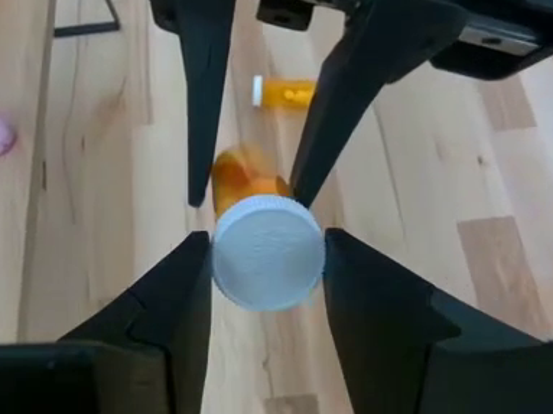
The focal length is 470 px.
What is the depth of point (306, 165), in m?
0.145
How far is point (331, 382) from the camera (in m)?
0.340
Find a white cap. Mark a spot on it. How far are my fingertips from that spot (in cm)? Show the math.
Where the fingertips would meet: pixel (264, 253), depth ~ 11.0 cm
White cap: pixel (269, 247), depth ~ 10.0 cm
Ahead = object depth - fingertip depth = 10.0 - 11.0 = -1.0 cm
Right of the fingertips ~ 0.0 cm
Down from the fingertips ~ -0.3 cm
Distance = sqrt(ahead**2 + right**2 + down**2) = sqrt((-1.0)**2 + 0.0**2 + (-0.3)**2) = 1.0 cm
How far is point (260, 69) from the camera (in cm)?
43.9
